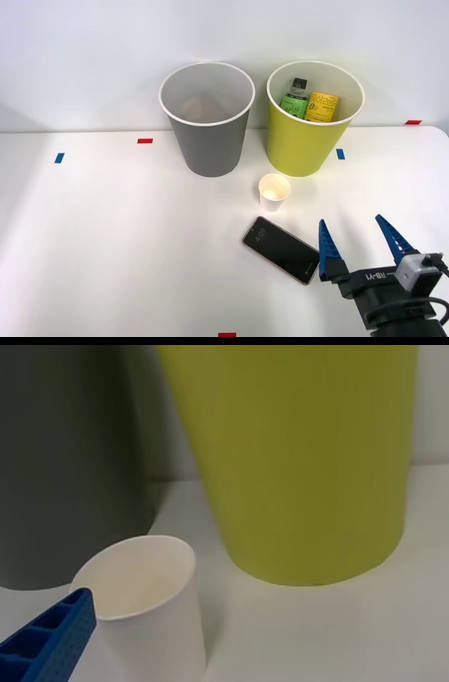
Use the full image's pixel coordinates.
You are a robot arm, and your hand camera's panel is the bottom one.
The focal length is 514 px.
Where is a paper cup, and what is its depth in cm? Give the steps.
Position in the image: (151, 619)
Edges: (104, 644), (198, 594)
Size in the image = sqrt((198 - 104)**2 + (644 - 594)**2) = 106 px
Real size ~ 5.7 cm
Distance from the camera = focal length * real size / size in the image = 514 * 5.7 / 106 = 27.6 cm
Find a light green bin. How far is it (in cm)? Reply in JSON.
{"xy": [300, 424], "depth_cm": 31.8}
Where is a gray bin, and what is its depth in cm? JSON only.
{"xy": [46, 437], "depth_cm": 36.9}
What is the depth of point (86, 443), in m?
0.394
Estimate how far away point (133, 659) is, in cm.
28.4
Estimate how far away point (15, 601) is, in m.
0.413
